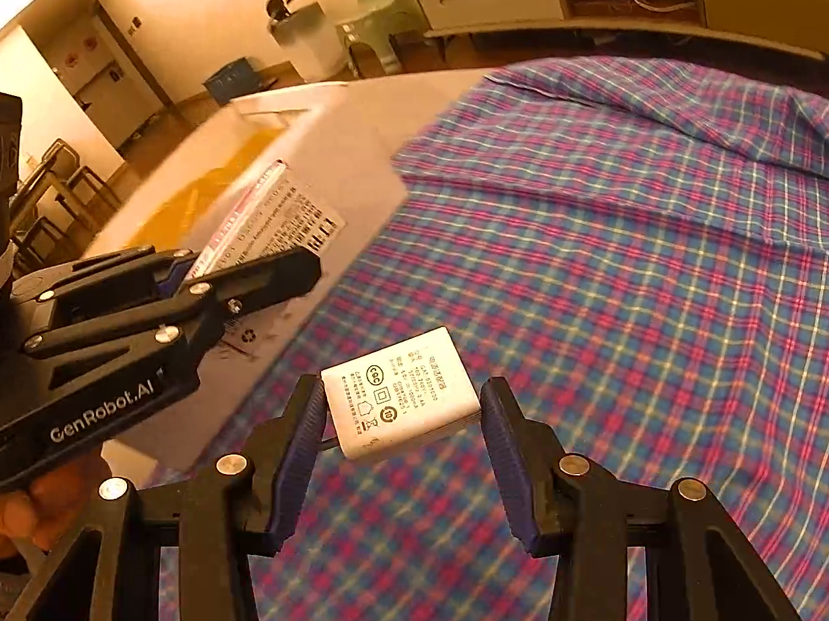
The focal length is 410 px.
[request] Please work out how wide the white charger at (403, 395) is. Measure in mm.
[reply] 41 mm
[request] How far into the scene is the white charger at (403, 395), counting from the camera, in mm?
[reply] 115 mm
